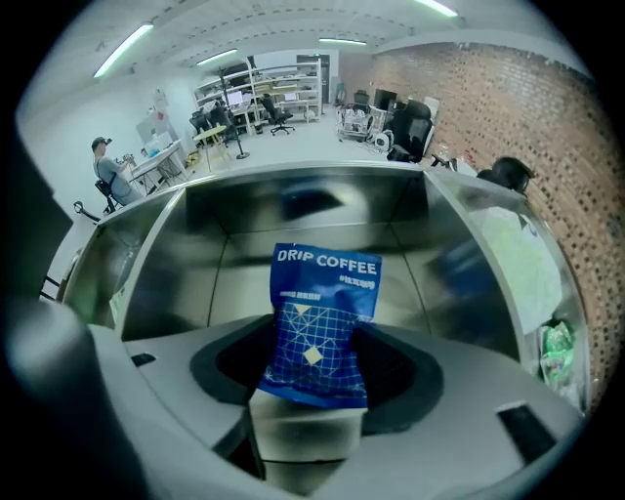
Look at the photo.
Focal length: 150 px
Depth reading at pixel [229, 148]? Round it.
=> 2.8 metres
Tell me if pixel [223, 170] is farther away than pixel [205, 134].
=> yep
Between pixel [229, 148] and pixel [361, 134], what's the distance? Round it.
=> 3.0 metres
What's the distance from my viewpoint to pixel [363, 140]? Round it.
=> 2.7 metres
